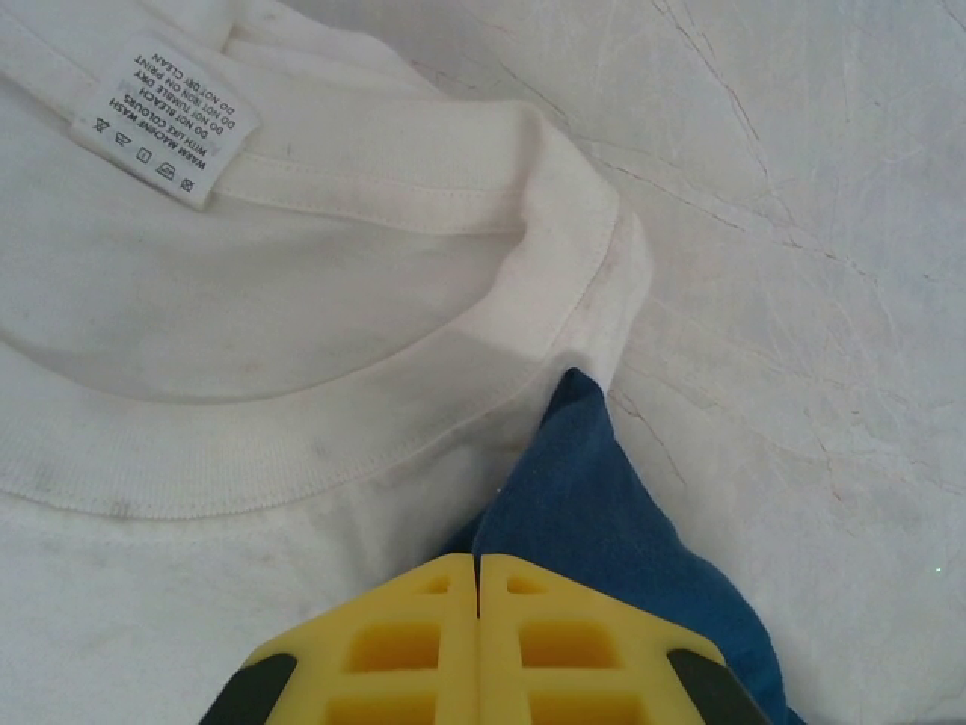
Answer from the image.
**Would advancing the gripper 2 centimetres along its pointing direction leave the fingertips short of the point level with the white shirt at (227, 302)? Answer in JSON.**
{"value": true}

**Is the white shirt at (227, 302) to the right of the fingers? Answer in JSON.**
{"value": false}

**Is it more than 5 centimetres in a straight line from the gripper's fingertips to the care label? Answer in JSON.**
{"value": true}

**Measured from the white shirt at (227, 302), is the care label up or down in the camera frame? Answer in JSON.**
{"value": "up"}

